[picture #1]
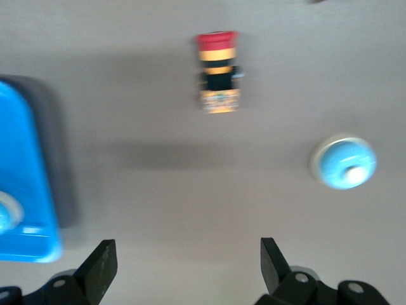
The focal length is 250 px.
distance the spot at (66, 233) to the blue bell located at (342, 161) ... 396 millimetres
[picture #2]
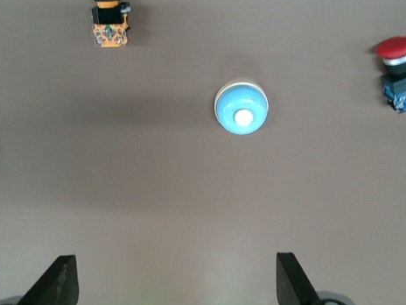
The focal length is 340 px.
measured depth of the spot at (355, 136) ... 426 millimetres
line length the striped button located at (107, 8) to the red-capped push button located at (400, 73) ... 318 millimetres
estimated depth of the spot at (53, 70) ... 395 millimetres
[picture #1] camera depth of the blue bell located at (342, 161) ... 270 millimetres
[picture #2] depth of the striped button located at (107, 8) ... 336 millimetres
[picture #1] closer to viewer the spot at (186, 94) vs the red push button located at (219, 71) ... the red push button located at (219, 71)
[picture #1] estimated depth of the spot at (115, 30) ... 253 millimetres
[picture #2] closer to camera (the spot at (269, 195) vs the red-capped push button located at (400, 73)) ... the red-capped push button located at (400, 73)
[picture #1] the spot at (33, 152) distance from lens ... 280 millimetres
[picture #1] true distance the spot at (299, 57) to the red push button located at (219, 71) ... 90 millimetres
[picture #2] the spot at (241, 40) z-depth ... 376 millimetres
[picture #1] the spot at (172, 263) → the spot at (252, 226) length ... 144 millimetres
